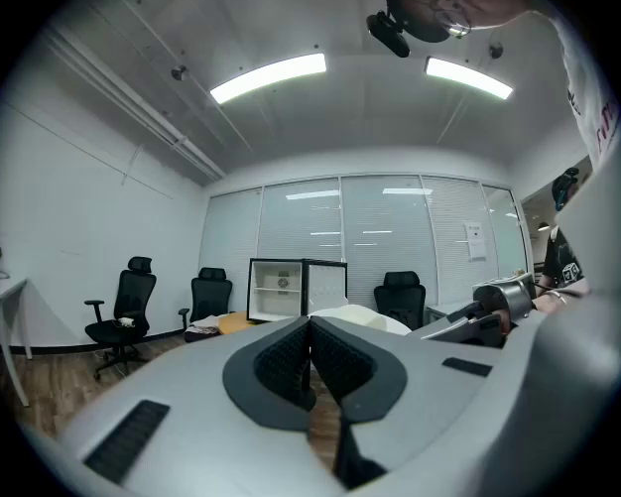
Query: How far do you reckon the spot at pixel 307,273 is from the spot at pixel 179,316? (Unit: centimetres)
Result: They're about 224.7cm apart.
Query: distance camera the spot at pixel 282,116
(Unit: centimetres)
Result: Approximately 197.4cm.
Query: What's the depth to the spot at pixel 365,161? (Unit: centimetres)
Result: I'd say 178.3cm.
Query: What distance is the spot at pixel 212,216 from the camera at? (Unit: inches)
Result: It's about 85.4in away.
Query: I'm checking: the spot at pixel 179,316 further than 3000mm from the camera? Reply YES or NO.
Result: NO
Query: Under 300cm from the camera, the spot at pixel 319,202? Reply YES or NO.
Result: YES
